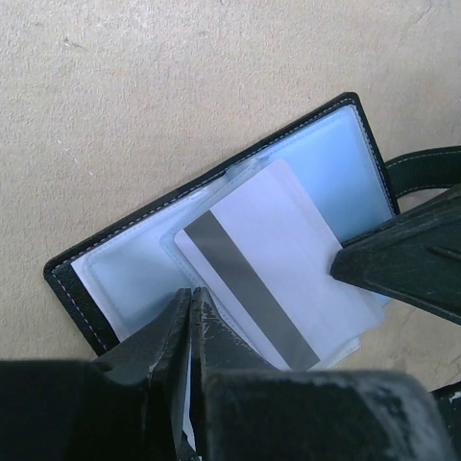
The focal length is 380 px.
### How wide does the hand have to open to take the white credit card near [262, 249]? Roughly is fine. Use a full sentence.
The width across the white credit card near [262, 249] works out to 0.06 meters.

